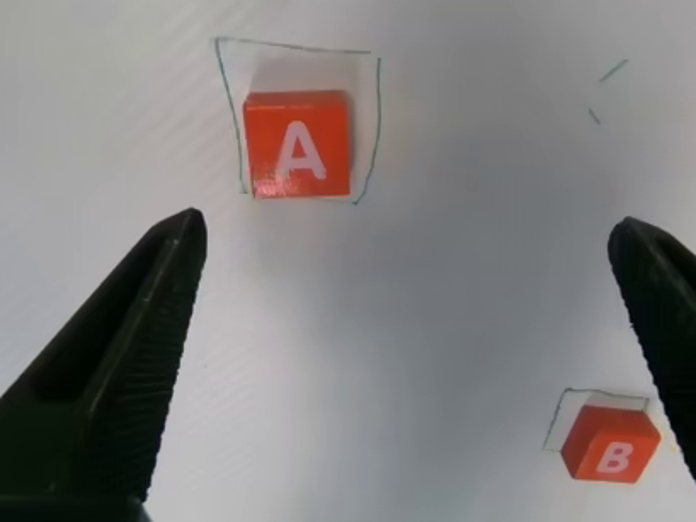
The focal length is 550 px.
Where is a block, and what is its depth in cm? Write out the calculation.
Position in the image: (293, 119)
Opposite edges: (296, 93), (299, 196)
Size in pixels = sqrt((299 - 296)^2 + (196 - 93)^2) = 103 px
Physical size ≈ 3.1 cm
Distance = focal length * physical size / size in pixels = 550 * 3.1 / 103 = 16.6 cm
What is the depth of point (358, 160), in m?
0.181
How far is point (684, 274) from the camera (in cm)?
9.9
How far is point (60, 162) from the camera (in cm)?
17.6
